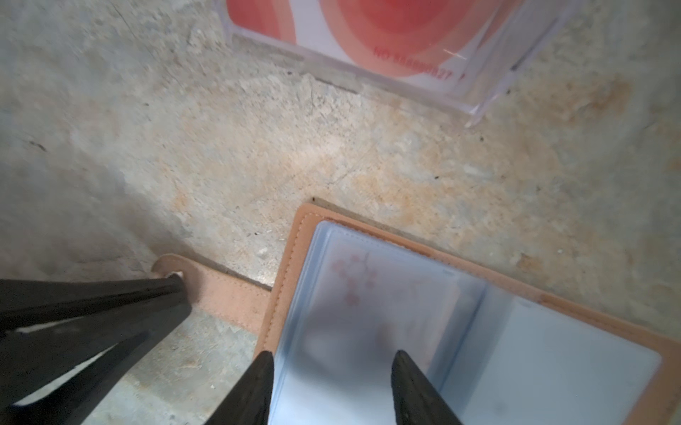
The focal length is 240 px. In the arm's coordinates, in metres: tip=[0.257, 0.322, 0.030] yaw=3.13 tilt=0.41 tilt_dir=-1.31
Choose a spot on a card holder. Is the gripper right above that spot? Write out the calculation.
Card holder: pixel (553, 349)
Where the gripper would land: (335, 343)
Error right in the picture ≈ 0.090 m
Error up in the picture ≈ 0.004 m
Picture right, in the arm's axes = (cos(yaw), sin(yaw)) = (cos(3.13), sin(3.13)) = (-1.000, 0.012)
Picture up, in the arm's axes = (-sin(yaw), cos(yaw)) = (-0.012, -1.000)
Move = error right · picture right + error up · picture up = 0.090 · (-1.000, 0.012) + 0.004 · (-0.012, -1.000) = (-0.090, -0.003) m
Target = tip + move = (0.257, 0.322) + (-0.090, -0.003) = (0.167, 0.319) m
Distance to move = √((-0.090)² + (-0.003)²) = 0.090 m
Lined up (within 0.02 m)? 0.090 ≥ 0.02, so no
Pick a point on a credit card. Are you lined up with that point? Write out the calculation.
Credit card: pixel (354, 287)
Where the gripper would land: (335, 343)
Error right in the picture ≈ 0.008 m
Error up in the picture ≈ 0.024 m
Picture right, in the arm's axes = (cos(yaw), sin(yaw)) = (cos(3.13), sin(3.13)) = (-1.000, 0.012)
Picture up, in the arm's axes = (-sin(yaw), cos(yaw)) = (-0.012, -1.000)
Move = error right · picture right + error up · picture up = 0.008 · (-1.000, 0.012) + 0.024 · (-0.012, -1.000) = (-0.008, -0.024) m
Target = tip + move = (0.257, 0.322) + (-0.008, -0.024) = (0.249, 0.298) m
Distance to move = √((-0.008)² + (-0.024)²) = 0.025 m
Lined up (within 0.02 m)? 0.025 ≥ 0.02, so no
